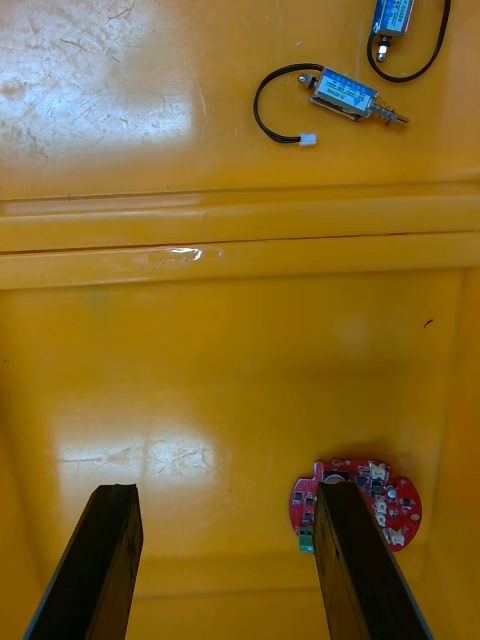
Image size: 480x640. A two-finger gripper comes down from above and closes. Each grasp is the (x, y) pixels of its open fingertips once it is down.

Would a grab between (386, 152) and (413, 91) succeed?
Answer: Yes

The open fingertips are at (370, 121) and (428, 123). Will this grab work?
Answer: No

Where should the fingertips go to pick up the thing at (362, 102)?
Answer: [[339, 137], [366, 67]]

